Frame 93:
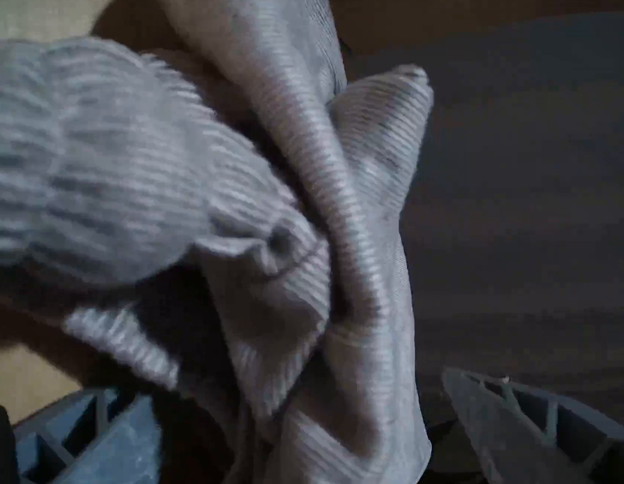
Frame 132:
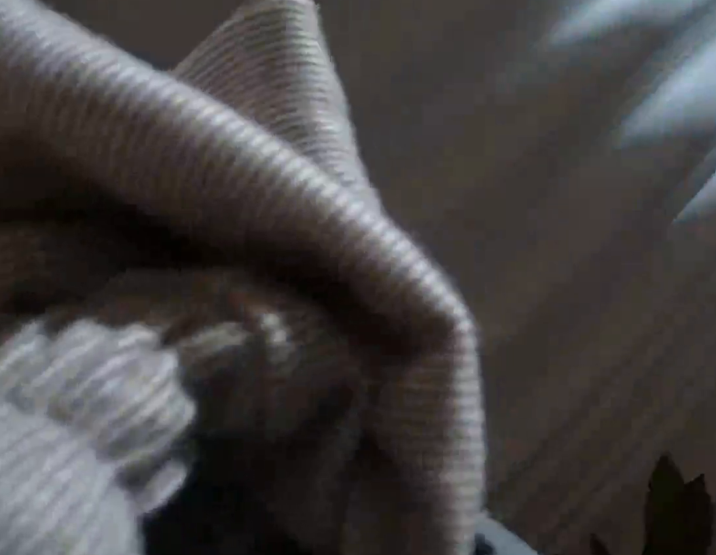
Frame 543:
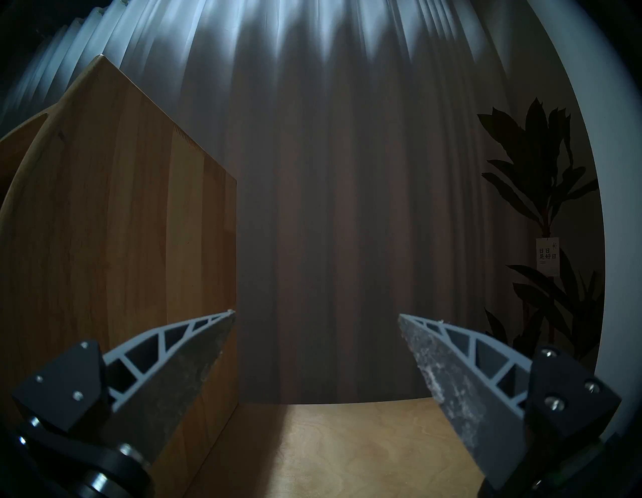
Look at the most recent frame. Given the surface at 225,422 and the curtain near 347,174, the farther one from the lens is the curtain near 347,174.
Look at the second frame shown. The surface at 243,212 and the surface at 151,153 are 13 millimetres apart.
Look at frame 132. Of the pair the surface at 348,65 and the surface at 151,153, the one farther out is the surface at 348,65.
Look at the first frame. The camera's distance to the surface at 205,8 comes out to 78 millimetres.
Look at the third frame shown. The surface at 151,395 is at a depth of 58 millimetres.
